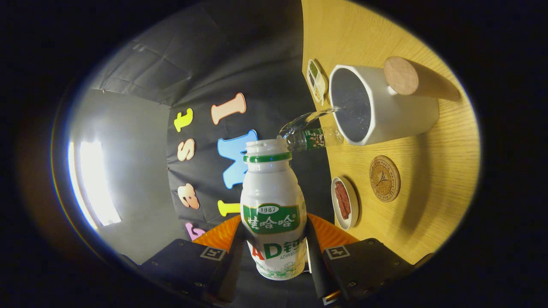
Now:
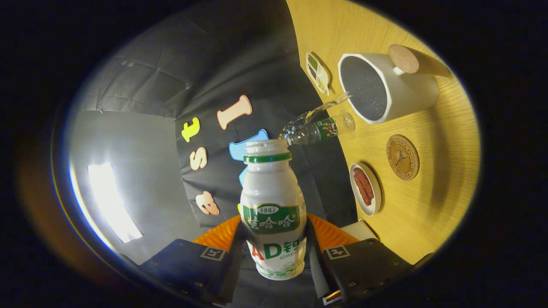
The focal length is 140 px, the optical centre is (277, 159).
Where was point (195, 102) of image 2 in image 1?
[192, 93]
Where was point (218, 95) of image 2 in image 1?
[216, 90]
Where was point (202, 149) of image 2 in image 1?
[191, 140]
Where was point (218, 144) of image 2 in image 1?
[208, 138]
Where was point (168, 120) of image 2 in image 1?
[164, 107]
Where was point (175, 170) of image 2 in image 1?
[162, 158]
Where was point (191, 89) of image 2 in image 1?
[191, 80]
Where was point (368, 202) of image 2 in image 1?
[345, 217]
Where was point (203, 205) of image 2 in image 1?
[184, 197]
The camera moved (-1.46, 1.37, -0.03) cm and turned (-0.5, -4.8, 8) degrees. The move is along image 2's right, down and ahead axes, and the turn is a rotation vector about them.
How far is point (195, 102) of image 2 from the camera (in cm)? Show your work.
Same point in image 1: (192, 93)
Lens distortion: too large to triangulate
Estimated depth ≈ 91.8 cm
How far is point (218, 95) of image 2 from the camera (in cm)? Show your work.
Same point in image 1: (216, 90)
Lens distortion: too large to triangulate
Estimated depth ≈ 86.1 cm
